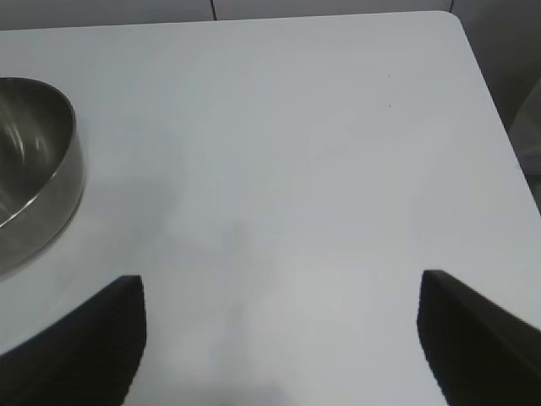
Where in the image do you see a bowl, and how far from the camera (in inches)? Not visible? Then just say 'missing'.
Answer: 34,161, 18 inches
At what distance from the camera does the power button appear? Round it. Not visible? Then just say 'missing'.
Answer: missing
